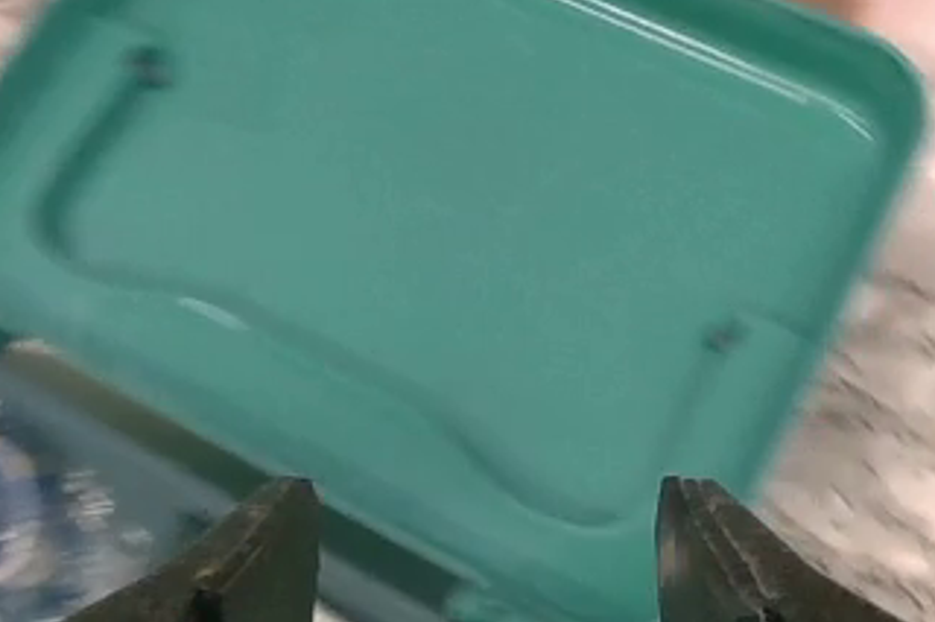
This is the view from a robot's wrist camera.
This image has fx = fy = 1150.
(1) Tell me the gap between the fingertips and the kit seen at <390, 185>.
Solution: 16.1 cm
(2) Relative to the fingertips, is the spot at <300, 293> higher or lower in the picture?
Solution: higher
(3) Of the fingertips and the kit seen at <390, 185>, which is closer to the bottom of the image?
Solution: the fingertips
